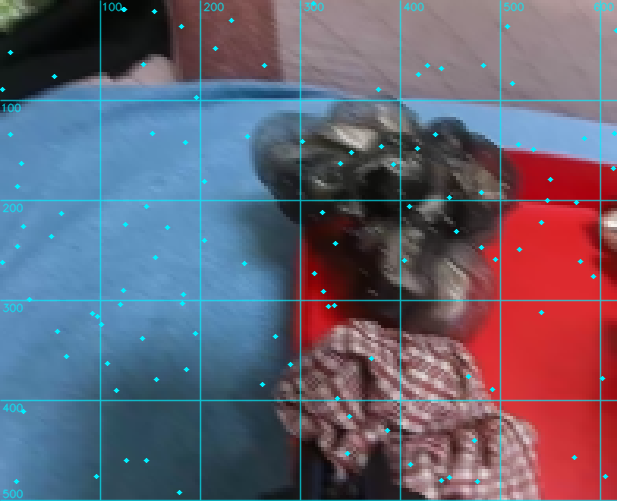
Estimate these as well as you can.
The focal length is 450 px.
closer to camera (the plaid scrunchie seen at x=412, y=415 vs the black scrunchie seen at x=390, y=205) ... the plaid scrunchie
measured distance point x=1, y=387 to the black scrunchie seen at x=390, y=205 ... 7.3 in
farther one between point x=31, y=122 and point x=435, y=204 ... point x=31, y=122
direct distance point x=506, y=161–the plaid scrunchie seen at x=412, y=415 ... 4.5 in
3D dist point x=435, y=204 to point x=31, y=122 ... 13.2 in
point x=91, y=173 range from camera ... 10.6 in
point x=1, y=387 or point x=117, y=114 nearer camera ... point x=1, y=387
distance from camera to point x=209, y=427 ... 6.0 in
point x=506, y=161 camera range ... 6.6 in
